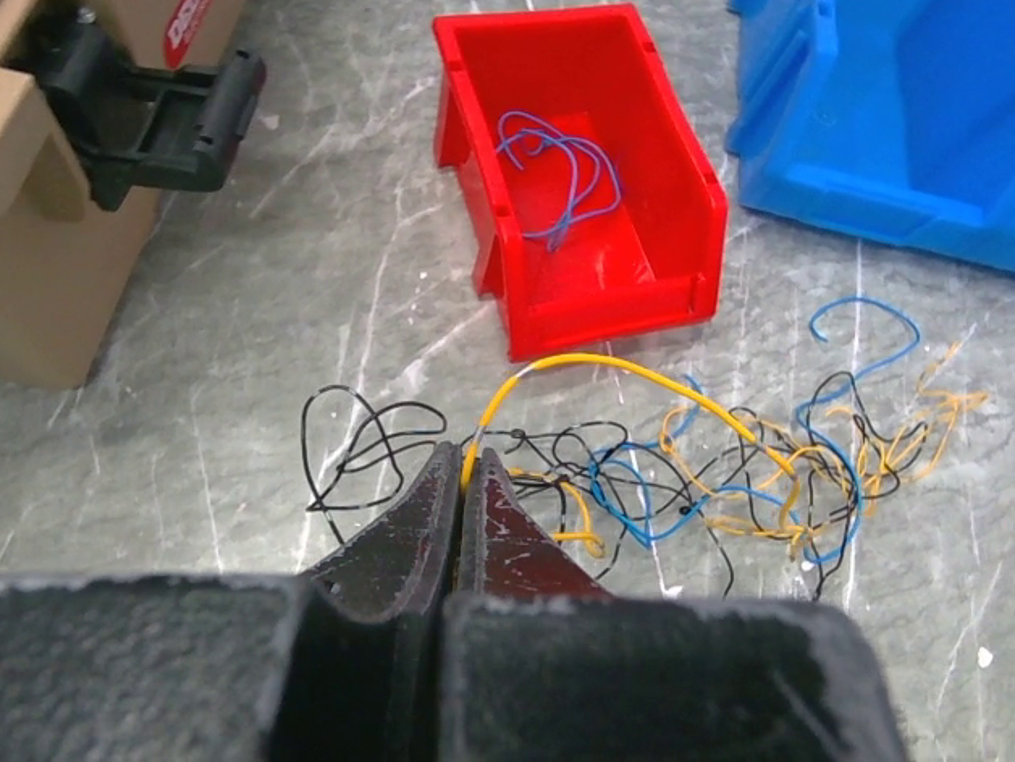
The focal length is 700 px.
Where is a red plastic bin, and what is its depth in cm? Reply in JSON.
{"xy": [561, 65], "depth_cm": 41.1}
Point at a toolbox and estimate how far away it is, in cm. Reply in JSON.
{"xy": [62, 94], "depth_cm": 22.5}
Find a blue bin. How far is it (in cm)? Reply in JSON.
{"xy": [923, 97], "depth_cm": 48.8}
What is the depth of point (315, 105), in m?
0.427
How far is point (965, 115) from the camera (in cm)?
44.2
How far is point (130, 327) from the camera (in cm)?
35.8
